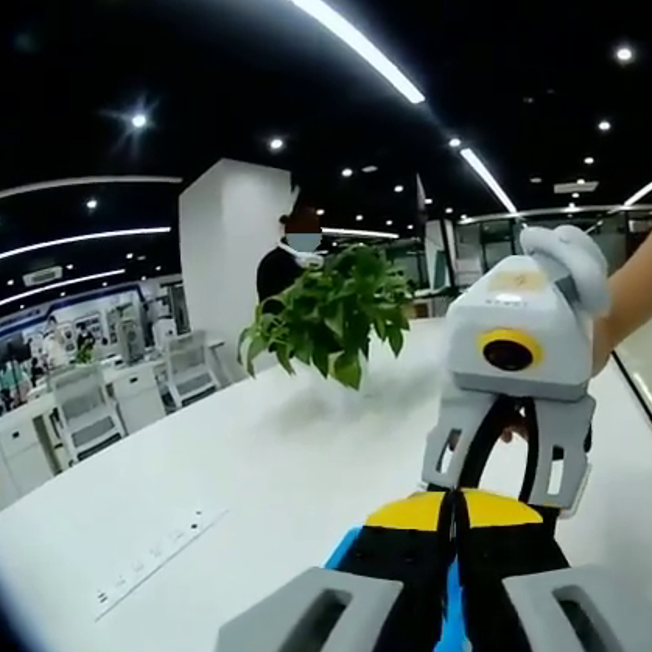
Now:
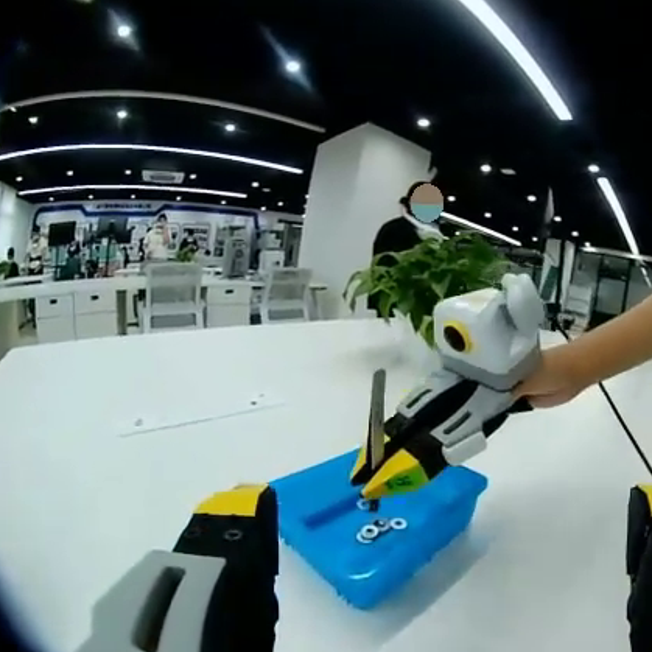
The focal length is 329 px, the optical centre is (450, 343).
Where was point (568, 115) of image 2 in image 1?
[421, 97]
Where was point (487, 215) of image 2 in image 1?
[359, 218]
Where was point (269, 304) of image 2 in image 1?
[175, 378]
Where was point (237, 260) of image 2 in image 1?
[132, 343]
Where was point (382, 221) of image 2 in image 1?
[259, 258]
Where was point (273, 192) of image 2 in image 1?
[148, 258]
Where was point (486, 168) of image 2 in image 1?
[347, 172]
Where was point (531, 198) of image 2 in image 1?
[398, 189]
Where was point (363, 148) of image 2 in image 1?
[223, 186]
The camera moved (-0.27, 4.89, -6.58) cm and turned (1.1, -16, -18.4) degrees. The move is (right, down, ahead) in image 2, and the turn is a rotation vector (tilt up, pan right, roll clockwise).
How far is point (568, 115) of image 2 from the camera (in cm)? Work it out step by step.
Same point in image 1: (421, 97)
Lens distortion: too large to triangulate
Estimated depth ~ 221.4 cm
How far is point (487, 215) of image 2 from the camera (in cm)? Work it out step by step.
Same point in image 1: (359, 218)
Lens distortion: too large to triangulate
Estimated depth ~ 529.3 cm
